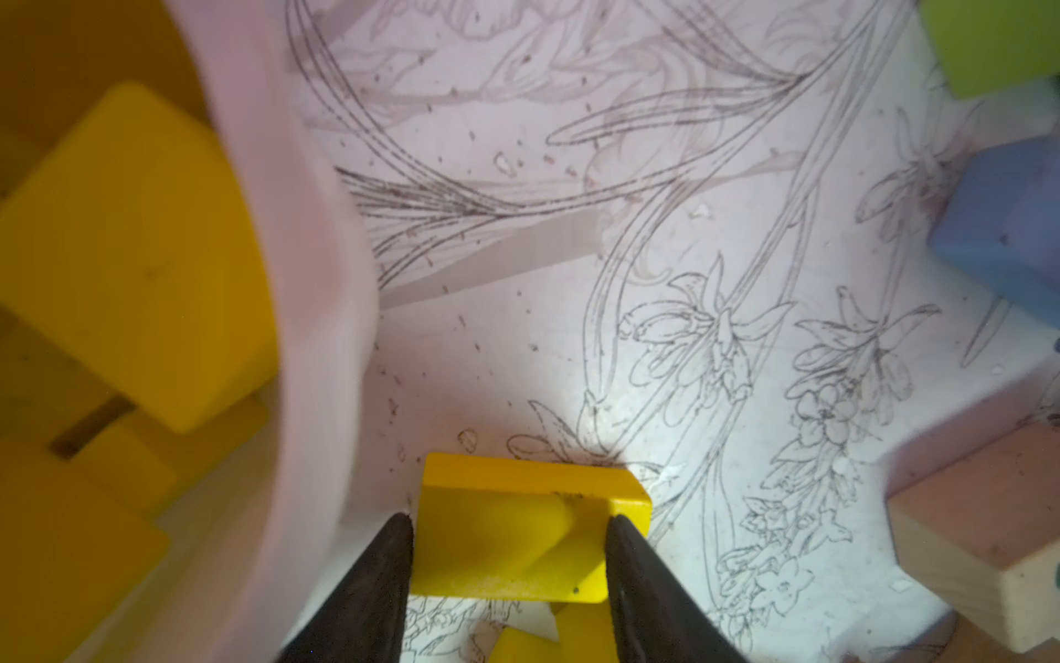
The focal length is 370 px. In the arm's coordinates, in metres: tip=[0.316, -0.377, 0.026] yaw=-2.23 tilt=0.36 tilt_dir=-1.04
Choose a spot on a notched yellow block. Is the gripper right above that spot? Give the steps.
Notched yellow block: at (505, 489)
Where the gripper would land: (512, 535)
Offset right in the image: about -0.001 m
Offset up in the image: about 0.013 m
Image right, in the arm's axes = (cos(yaw), sin(yaw)) = (cos(-2.23), sin(-2.23)) = (-0.612, -0.790)
Image up, in the arm's axes = (-sin(yaw), cos(yaw)) = (0.790, -0.612)
Move = offset right * image right + offset up * image up = -0.001 * (-0.612, -0.790) + 0.013 * (0.790, -0.612) = (0.011, -0.007) m
Target = tip + move = (0.316, -0.377) + (0.011, -0.007) = (0.327, -0.384) m
Length of the move = sqrt(0.011^2 + (-0.007)^2) = 0.013 m
Lined up (within 0.02 m)? 0.013 < 0.02, so yes
